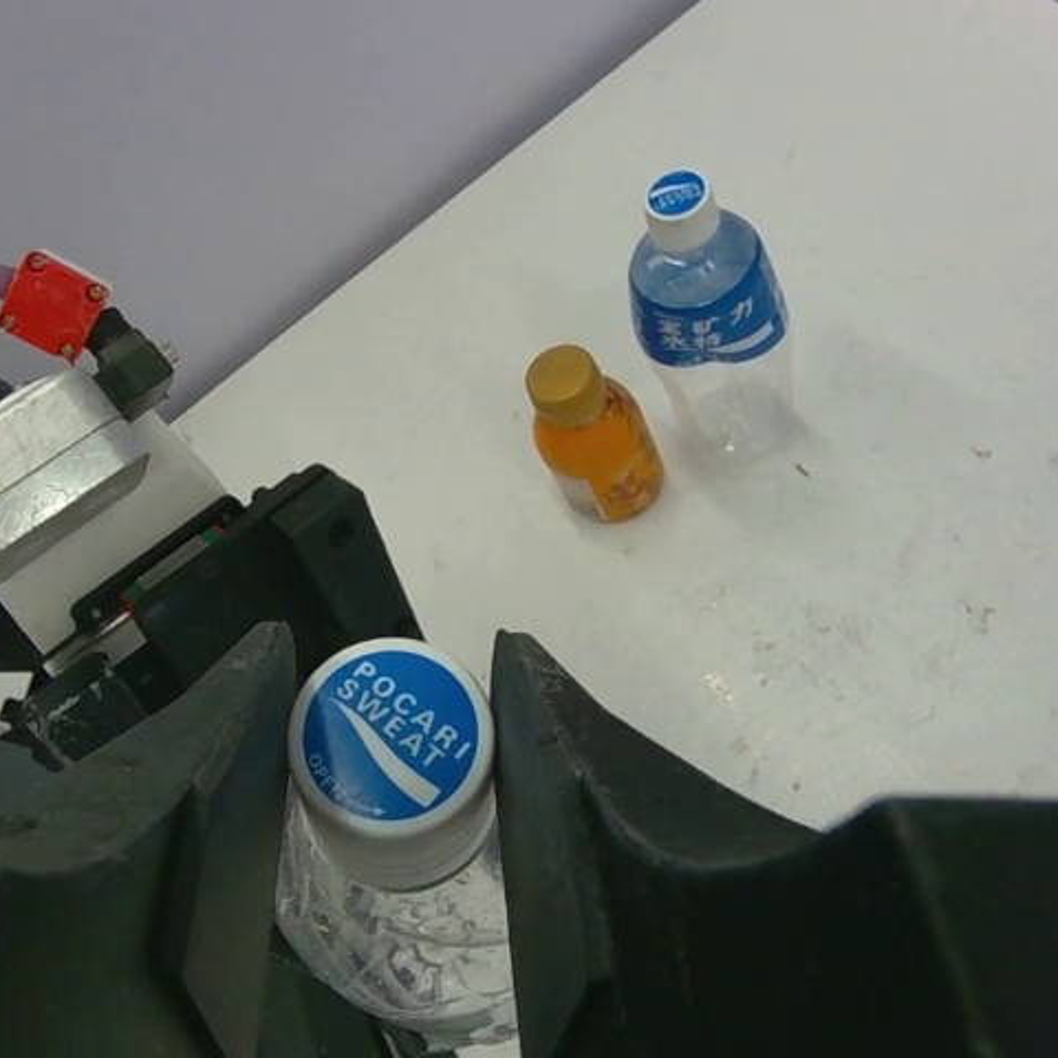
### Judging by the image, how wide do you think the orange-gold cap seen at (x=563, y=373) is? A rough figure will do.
4 cm.

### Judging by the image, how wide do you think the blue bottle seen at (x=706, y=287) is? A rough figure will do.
7 cm.

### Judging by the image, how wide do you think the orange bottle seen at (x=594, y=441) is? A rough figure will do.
6 cm.

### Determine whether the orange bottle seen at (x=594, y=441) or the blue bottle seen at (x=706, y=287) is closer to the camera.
The blue bottle.

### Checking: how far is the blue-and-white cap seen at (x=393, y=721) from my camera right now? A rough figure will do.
13 cm.

